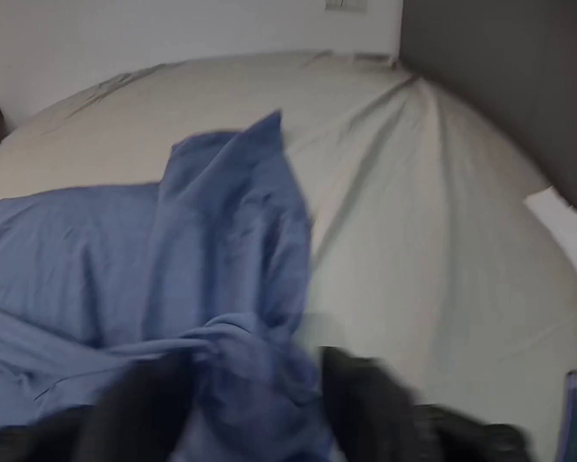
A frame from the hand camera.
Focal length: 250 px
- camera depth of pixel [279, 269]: 7.6 inches
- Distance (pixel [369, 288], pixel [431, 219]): 4.6 inches
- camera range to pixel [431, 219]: 9.2 inches
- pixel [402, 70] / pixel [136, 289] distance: 44.5 inches
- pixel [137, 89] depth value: 22.3 inches
